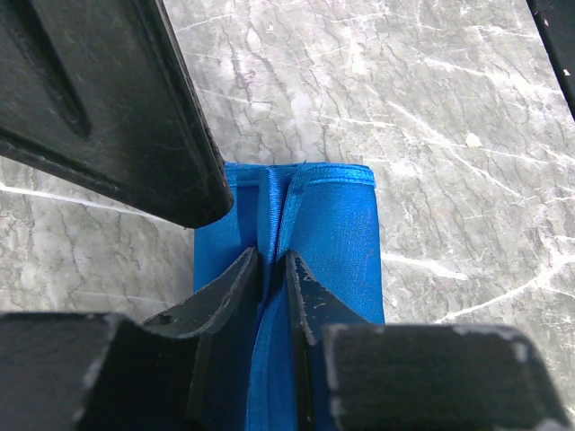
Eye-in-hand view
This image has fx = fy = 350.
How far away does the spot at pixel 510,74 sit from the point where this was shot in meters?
0.221
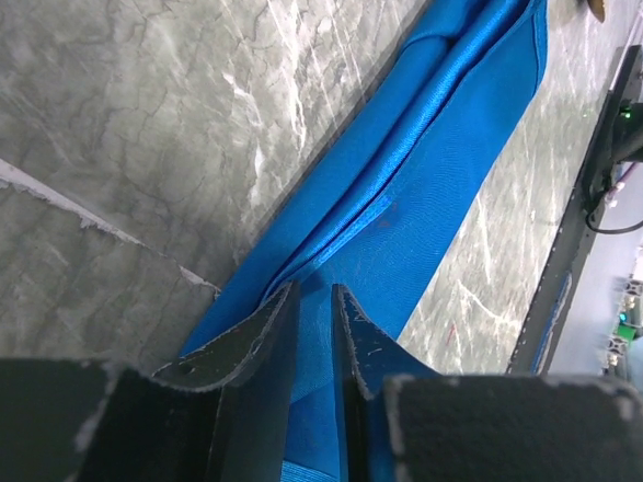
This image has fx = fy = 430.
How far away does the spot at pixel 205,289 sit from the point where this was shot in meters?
0.132
